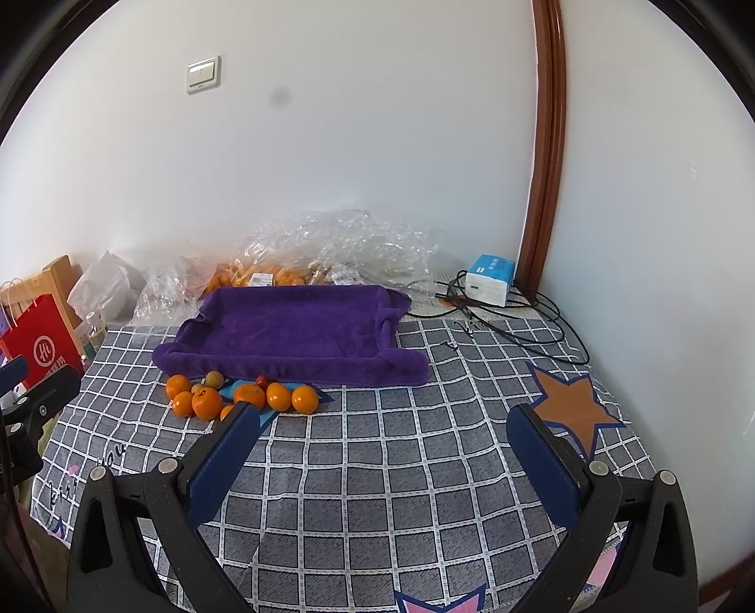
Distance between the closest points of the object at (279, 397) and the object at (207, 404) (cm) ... 6 centimetres
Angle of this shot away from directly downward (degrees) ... 59 deg
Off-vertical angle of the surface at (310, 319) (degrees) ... 90 deg
